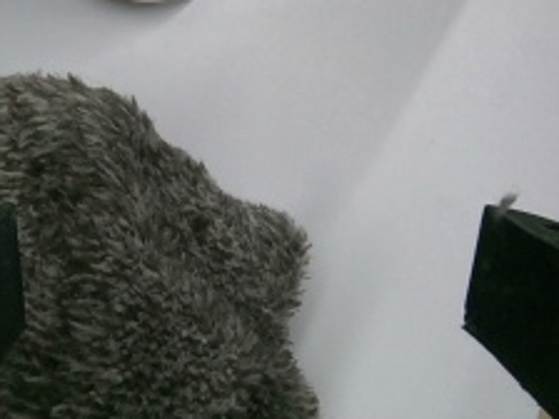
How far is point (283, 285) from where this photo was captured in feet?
0.490

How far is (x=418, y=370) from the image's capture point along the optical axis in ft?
0.599

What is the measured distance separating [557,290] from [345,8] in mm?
188

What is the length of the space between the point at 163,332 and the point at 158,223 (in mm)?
26

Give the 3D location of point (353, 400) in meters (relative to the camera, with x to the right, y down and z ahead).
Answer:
(0.022, 0.058, 0.172)

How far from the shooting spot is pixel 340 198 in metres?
0.201

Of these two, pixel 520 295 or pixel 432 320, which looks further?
pixel 432 320

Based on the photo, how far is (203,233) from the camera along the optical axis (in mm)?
136

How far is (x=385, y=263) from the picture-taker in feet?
0.639

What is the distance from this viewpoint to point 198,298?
4.67 inches

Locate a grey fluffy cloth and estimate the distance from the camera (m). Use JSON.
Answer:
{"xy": [81, 295], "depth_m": 0.102}

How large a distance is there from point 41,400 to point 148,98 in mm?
125

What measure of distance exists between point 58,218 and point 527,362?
3.58 inches

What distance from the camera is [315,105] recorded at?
0.215m

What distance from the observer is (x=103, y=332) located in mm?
100

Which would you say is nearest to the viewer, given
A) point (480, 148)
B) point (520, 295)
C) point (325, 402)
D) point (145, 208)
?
point (520, 295)

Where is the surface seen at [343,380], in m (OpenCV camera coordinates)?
(0.019, 0.053, 0.173)

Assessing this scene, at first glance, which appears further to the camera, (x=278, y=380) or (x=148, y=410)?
(x=278, y=380)
